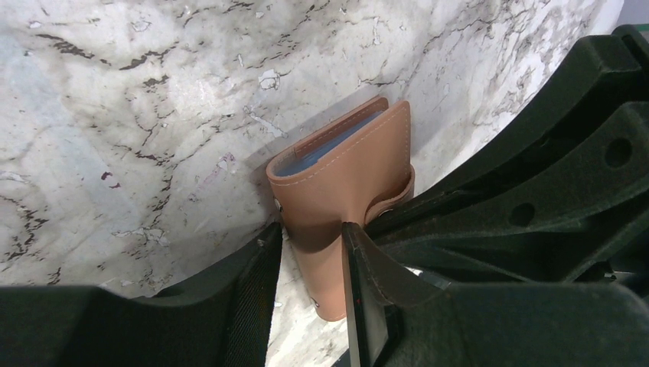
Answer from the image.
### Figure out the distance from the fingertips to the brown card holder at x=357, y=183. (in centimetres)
2.9

